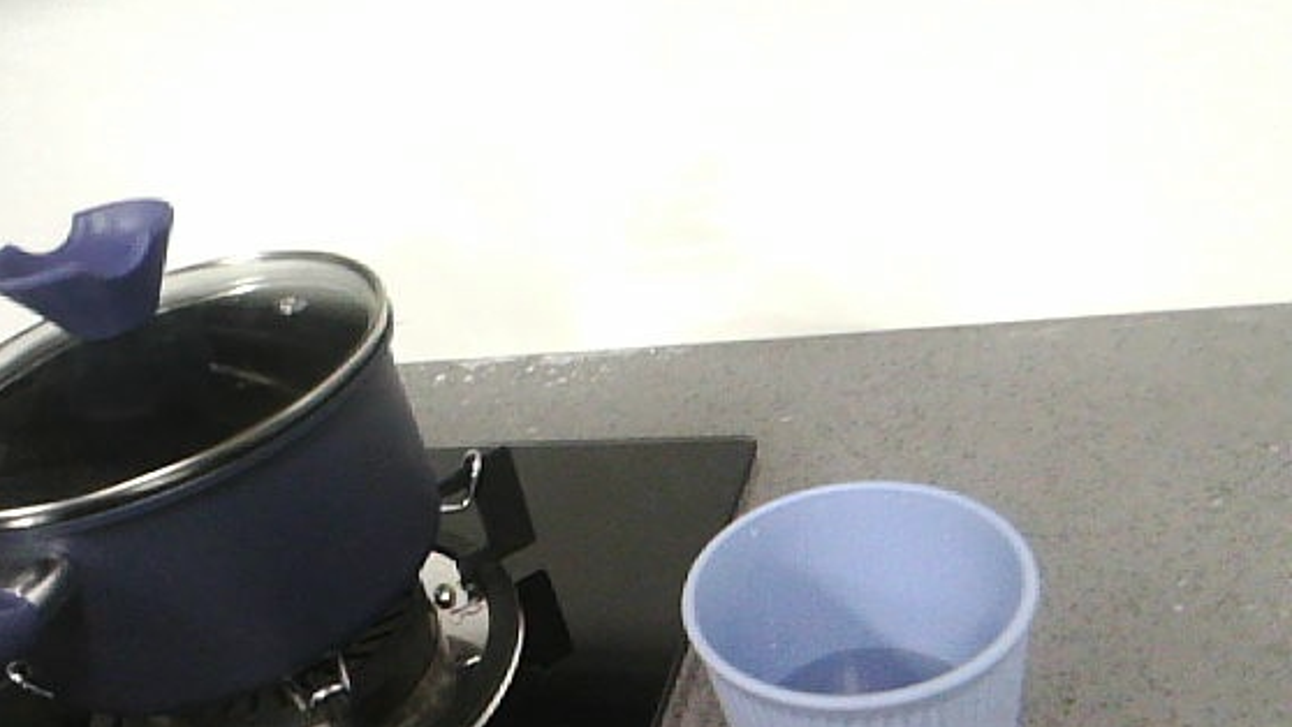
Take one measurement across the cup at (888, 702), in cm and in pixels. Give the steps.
Real size ~ 7.3 cm
Opposite edges: (710, 675), (1017, 723)
Size in the image = sqrt((1017 - 710)**2 + (723 - 675)**2) = 311 px
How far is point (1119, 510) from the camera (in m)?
0.430
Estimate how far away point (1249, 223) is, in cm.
49.6
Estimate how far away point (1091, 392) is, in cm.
49.0
